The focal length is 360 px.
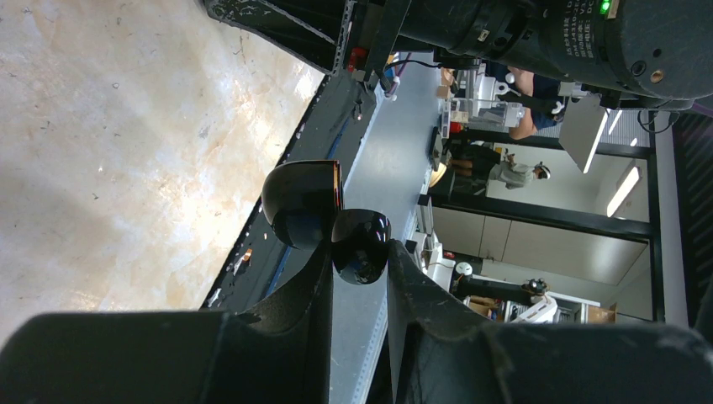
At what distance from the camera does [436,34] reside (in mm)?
179

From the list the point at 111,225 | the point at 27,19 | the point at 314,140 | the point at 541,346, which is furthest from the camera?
the point at 314,140

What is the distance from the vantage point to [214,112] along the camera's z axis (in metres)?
0.230

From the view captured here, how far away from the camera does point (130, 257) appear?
0.630 feet

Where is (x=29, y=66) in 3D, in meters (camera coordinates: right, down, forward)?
(-0.127, -0.052, 0.138)

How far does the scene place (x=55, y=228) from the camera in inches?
6.11

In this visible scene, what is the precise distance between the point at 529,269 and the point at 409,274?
4.572 m

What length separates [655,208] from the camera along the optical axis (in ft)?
12.911

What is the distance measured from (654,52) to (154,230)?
23.6 cm

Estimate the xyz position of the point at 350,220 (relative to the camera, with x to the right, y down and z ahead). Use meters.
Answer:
(-0.004, 0.006, 0.129)

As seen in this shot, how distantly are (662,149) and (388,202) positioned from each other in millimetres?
5061

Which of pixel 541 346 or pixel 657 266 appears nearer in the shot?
pixel 541 346

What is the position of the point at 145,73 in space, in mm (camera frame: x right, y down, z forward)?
(-109, -65, 181)

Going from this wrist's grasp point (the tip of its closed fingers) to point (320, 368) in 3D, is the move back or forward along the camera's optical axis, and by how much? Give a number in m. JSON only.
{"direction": "back", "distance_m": 0.059}

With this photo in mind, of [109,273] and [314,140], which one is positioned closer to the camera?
[109,273]

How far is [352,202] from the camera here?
1.543 ft

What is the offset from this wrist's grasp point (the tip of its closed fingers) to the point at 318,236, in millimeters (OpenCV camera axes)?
(-17, -6, -12)

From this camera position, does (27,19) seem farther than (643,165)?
No

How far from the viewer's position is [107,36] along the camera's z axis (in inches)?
6.34

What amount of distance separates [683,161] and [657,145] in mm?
362

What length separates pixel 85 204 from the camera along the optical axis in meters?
0.165

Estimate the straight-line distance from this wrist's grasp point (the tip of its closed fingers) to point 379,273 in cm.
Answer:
1.6

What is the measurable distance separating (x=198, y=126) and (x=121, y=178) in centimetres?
5.7

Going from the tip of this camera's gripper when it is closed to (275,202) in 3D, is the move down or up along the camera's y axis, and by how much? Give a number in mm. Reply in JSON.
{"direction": "up", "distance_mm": 19}

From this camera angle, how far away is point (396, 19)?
0.541ft

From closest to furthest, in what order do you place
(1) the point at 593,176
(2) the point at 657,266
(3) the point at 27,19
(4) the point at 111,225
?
(3) the point at 27,19 → (4) the point at 111,225 → (2) the point at 657,266 → (1) the point at 593,176

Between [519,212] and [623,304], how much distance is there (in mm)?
1366
